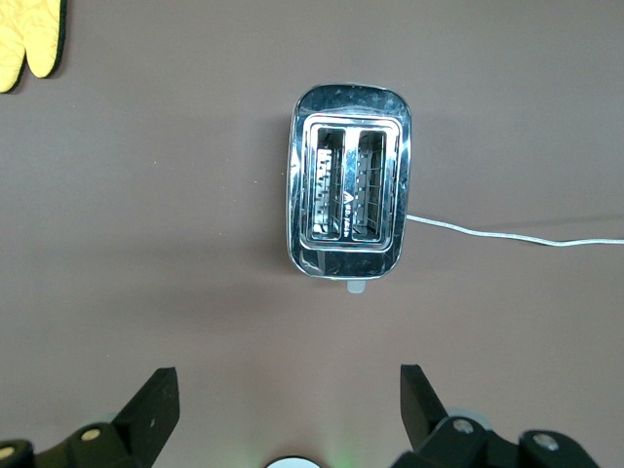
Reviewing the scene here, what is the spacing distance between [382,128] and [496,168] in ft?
1.008

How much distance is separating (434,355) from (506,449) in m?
0.655

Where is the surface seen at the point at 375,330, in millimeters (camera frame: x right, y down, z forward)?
(114, 175, 698)

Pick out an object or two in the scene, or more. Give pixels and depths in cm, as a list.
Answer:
- toaster [348, 194]: 48.1 cm

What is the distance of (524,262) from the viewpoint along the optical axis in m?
0.689

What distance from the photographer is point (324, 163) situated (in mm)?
521

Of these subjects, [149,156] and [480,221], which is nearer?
[149,156]

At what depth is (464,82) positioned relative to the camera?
2.095ft

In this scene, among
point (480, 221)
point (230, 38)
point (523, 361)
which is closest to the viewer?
point (230, 38)

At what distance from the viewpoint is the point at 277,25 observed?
61.4 centimetres

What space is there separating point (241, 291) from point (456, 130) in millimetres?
471

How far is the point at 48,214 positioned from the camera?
0.640m

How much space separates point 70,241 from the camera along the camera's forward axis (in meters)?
0.648

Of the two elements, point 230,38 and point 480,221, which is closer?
point 230,38

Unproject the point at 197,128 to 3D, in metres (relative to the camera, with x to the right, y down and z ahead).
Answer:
(-0.196, -0.180, 0.631)

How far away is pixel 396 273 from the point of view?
0.683 m

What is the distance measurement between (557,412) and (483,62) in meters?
0.679

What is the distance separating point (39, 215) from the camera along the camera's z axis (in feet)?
2.098
